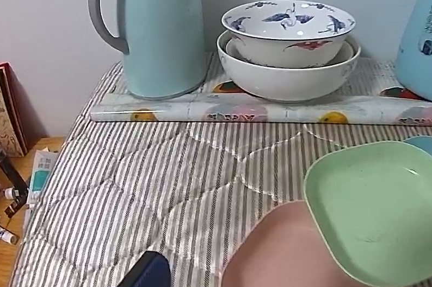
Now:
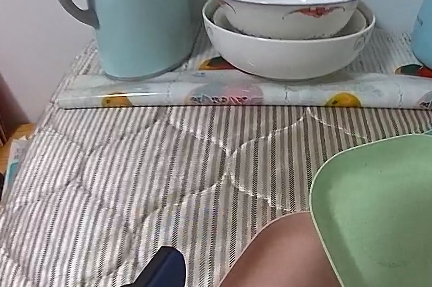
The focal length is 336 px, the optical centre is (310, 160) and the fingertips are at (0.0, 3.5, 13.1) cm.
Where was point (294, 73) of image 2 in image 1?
[293, 96]
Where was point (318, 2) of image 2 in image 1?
[312, 37]
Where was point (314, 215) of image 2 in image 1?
[309, 203]
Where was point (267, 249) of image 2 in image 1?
[270, 231]
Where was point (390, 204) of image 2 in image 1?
[369, 196]
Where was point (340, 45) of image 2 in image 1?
[330, 72]
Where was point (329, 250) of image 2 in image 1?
[322, 230]
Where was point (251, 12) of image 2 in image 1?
[257, 45]
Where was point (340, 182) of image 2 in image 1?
[328, 179]
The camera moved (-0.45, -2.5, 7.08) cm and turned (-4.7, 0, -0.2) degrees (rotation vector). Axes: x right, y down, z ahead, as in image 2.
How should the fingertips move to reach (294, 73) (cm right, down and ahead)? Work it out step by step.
In image 1: (293, 96)
Lens distortion: small
With the camera's turn undone = (293, 96) rotated by (4.7, 0, 0.2) degrees = (293, 67)
Parallax in y = 67 - 73 = -6 px, too small to triangulate
Estimated depth: about 32.8 cm
Right of the camera: about -1.5 cm
Down from the camera: about -8.7 cm
Offset = (right, down, depth) - fingertips = (-1.5, -8.7, 32.8) - (0.0, 3.5, 13.1) = (-1.5, -12.2, 19.7) cm
Would the fingertips close on that exact spot? no
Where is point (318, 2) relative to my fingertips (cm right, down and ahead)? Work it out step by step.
In image 1: (312, 37)
Lens distortion: too large to triangulate
Estimated depth: about 28.1 cm
Right of the camera: about 0.8 cm
Down from the camera: about -14.3 cm
Offset = (right, down, depth) - fingertips = (0.8, -14.3, 28.1) - (0.0, 3.5, 13.1) = (0.8, -17.8, 15.0) cm
Would the fingertips close on that exact spot? no
